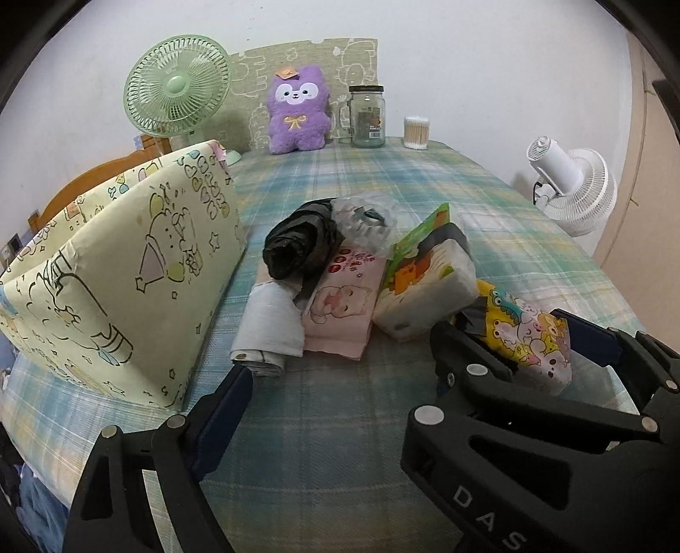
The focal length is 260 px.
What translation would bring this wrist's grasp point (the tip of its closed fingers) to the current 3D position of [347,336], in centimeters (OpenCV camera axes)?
(0.2, -1.5, 0.4)

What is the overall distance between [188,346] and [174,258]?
46 millimetres

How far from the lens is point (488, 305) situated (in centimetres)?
11.9

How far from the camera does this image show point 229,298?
0.17 metres

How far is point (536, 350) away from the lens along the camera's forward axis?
9.9cm

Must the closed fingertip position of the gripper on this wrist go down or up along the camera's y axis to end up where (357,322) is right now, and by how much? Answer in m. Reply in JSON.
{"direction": "up", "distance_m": 0.022}

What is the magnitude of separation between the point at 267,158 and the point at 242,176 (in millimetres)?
109

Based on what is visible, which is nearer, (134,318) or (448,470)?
(448,470)

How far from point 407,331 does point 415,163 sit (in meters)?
0.36

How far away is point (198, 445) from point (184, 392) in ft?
0.22

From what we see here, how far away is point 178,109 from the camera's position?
30.8 centimetres

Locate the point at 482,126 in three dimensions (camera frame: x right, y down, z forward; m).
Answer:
(0.378, -0.465, 0.525)

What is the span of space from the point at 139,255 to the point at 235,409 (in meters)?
0.07

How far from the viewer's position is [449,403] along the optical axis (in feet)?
0.22

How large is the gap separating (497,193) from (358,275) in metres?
0.28

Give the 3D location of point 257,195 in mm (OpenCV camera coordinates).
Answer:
(-111, -132, 308)

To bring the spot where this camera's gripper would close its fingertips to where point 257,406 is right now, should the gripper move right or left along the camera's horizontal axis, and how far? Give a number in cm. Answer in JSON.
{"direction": "left", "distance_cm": 4.1}

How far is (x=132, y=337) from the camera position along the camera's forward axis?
0.08 metres

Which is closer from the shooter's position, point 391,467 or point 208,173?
point 391,467

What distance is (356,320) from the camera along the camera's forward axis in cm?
13.8

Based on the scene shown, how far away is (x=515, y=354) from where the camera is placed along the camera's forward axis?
0.10 metres

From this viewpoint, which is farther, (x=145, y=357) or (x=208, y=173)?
(x=208, y=173)

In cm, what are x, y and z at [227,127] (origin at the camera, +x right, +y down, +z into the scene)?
(-29.1, -42.9, 50.9)

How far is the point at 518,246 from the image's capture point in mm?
202

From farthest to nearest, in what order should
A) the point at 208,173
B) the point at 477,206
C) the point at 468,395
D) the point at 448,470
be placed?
1. the point at 477,206
2. the point at 208,173
3. the point at 468,395
4. the point at 448,470

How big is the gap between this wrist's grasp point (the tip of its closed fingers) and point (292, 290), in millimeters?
54

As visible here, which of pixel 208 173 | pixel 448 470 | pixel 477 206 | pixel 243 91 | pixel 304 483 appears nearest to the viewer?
pixel 448 470
